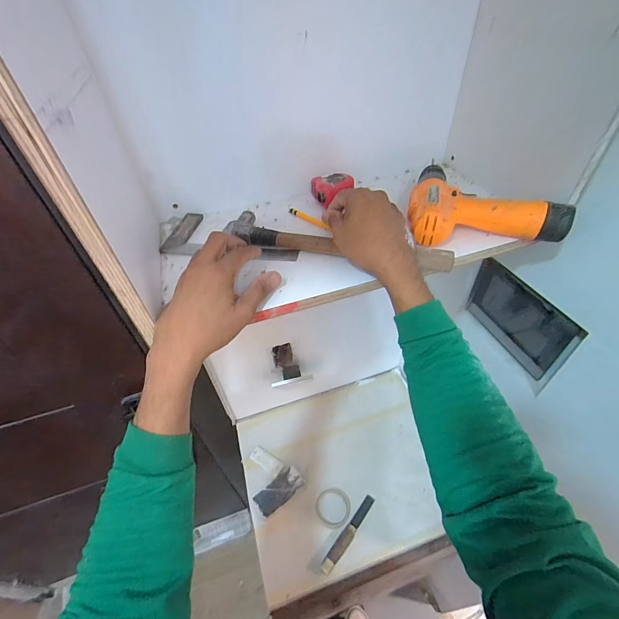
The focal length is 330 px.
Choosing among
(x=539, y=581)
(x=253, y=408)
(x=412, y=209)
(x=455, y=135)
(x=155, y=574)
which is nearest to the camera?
(x=539, y=581)

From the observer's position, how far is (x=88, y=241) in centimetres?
27.4

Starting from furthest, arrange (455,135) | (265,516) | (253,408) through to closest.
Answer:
(253,408), (265,516), (455,135)

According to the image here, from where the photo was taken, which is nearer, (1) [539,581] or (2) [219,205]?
(1) [539,581]

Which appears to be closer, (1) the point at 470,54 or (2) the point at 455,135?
(1) the point at 470,54

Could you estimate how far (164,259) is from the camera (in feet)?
1.559

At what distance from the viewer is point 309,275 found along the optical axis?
0.440 meters

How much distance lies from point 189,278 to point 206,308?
0.135 feet

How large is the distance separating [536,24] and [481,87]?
100mm

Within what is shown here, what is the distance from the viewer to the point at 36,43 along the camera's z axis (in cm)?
36.5

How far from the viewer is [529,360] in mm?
621

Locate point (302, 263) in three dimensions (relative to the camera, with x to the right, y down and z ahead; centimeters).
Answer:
(-0.9, -6.4, 45.6)

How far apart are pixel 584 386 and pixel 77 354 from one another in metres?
0.956

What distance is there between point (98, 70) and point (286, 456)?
93.5cm

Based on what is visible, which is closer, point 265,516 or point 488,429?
point 488,429

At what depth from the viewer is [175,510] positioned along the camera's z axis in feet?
1.054

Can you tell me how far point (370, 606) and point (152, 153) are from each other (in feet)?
5.748

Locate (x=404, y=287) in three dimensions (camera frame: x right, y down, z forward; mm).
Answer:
(104, -24, 358)

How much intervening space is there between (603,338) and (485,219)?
24.1 centimetres

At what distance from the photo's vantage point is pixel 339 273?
44.2cm

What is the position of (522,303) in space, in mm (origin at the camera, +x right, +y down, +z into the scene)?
(388, -10, 598)

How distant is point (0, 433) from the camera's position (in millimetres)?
971

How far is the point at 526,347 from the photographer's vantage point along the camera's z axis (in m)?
0.618
